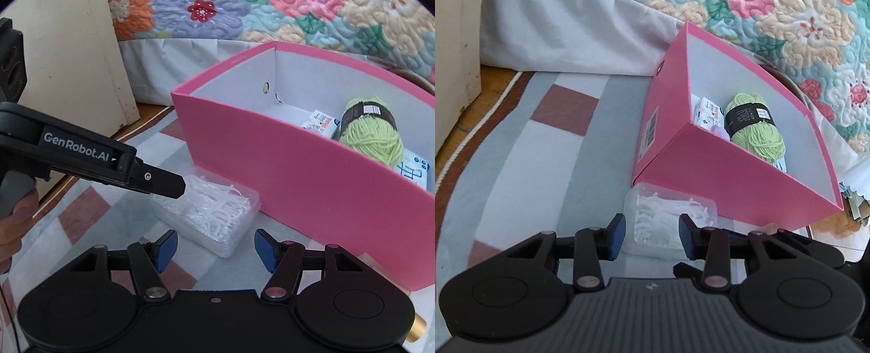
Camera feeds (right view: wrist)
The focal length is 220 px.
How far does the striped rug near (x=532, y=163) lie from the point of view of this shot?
7.2 inches

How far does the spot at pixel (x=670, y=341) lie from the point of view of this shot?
1.6 inches

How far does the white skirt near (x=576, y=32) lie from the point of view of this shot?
8.7 inches

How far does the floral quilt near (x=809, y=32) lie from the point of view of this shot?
8.3 inches

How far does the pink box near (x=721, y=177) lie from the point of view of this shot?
7.1 inches

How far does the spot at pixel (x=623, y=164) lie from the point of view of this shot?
9.0 inches

